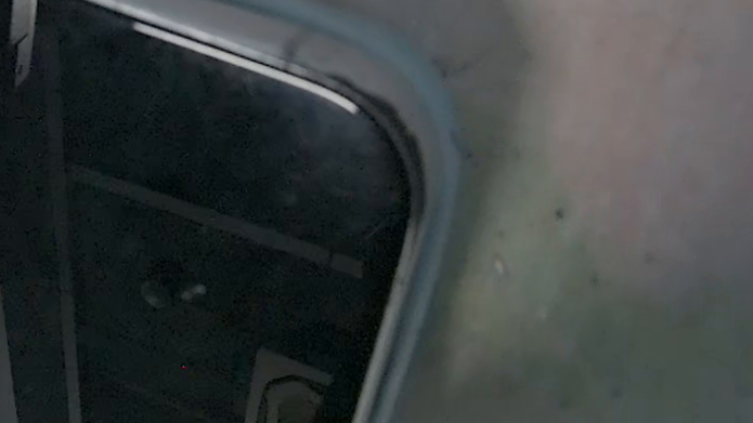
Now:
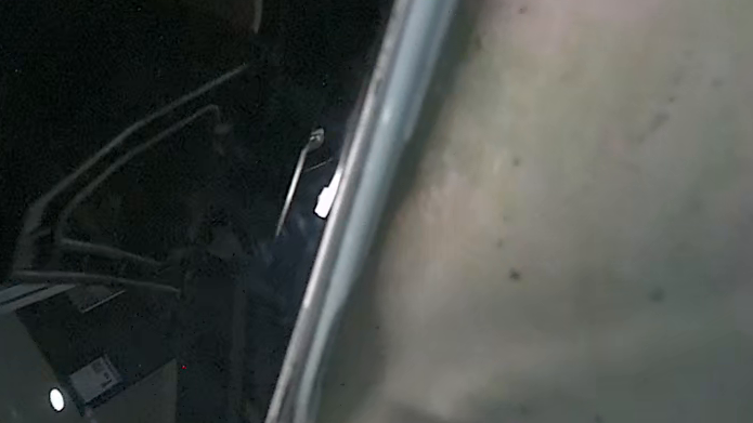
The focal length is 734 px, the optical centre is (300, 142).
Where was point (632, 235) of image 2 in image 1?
out of view
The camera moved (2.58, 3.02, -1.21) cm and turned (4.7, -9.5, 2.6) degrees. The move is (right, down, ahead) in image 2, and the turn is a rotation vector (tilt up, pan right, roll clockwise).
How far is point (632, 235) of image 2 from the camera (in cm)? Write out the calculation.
In image 1: out of view, so can't triangulate
Depth ≈ 8.5 cm
